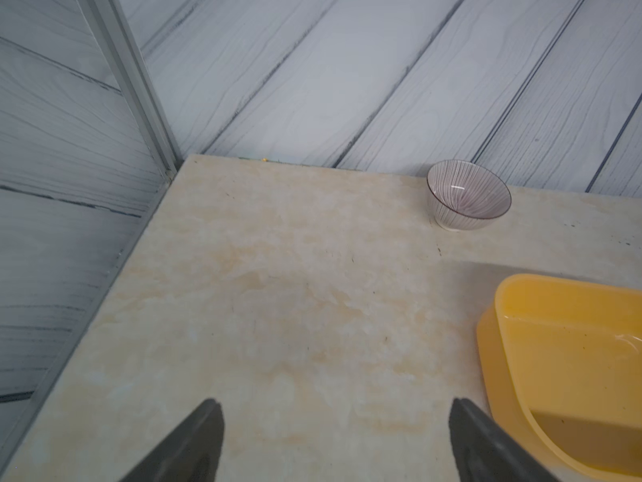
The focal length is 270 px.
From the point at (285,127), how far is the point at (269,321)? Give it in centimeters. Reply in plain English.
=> Somewhere around 29.2 centimetres.
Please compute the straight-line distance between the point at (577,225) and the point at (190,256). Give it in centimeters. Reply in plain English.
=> 57.7 centimetres
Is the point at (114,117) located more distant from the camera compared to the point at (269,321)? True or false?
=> true
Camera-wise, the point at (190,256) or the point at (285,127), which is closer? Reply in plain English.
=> Pretty sure it's the point at (190,256).
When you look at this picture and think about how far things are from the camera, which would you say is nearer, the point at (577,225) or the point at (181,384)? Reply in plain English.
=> The point at (181,384), by the look of it.
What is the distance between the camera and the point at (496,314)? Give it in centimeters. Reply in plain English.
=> Its depth is about 24.5 centimetres.
